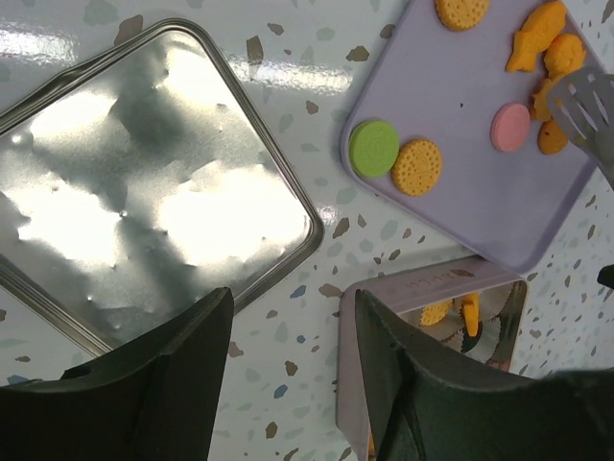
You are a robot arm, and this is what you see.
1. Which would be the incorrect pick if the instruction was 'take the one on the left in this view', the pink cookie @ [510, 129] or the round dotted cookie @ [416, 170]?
The pink cookie
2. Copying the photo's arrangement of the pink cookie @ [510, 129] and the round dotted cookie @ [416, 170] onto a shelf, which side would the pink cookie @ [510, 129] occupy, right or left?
Right
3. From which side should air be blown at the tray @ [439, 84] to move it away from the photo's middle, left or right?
Left
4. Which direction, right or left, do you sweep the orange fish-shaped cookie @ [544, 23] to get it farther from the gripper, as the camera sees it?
Right
